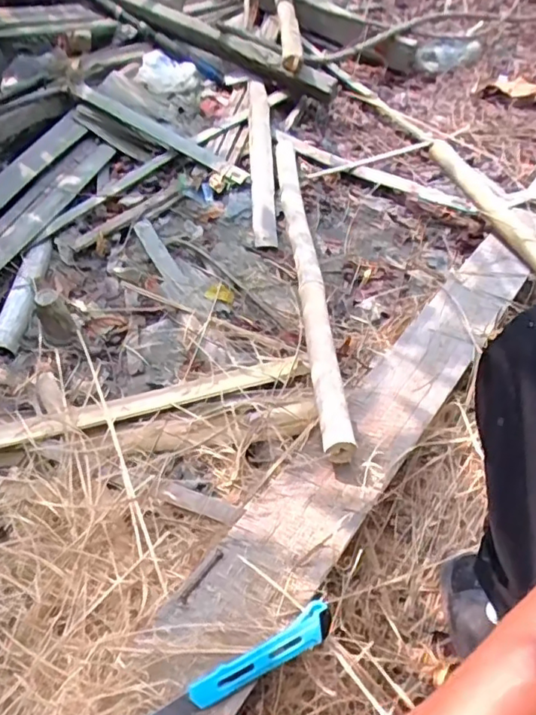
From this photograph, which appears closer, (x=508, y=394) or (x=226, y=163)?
(x=508, y=394)

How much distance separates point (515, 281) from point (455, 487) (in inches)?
14.67

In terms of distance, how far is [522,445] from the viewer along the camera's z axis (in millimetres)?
461

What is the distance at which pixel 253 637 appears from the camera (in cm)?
52.3

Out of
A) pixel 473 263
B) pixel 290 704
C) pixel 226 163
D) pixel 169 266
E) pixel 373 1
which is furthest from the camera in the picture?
pixel 373 1

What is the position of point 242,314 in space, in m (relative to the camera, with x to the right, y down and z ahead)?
(-0.045, -0.074, 0.983)

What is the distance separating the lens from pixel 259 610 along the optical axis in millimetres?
542

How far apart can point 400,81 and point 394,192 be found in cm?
59.8

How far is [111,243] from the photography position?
112.1 cm

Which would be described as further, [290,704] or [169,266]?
[169,266]

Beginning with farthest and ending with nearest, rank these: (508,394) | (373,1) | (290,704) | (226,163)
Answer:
(373,1) → (226,163) → (290,704) → (508,394)

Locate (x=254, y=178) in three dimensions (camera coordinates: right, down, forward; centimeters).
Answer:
(-3.0, -38.0, 120.4)

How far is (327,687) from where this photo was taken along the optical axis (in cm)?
58.4

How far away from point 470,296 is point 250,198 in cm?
52.1

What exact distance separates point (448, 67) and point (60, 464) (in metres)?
1.543

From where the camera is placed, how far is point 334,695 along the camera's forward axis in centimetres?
58.0

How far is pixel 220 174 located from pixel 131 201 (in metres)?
0.195

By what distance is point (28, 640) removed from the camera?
0.608 m

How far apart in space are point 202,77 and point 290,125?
12.47 inches

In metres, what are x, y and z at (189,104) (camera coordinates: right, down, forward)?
(-0.204, -0.656, 1.465)

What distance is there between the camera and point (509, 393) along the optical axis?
0.472 meters

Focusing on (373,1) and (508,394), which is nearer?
(508,394)

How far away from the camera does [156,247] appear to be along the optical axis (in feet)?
3.517
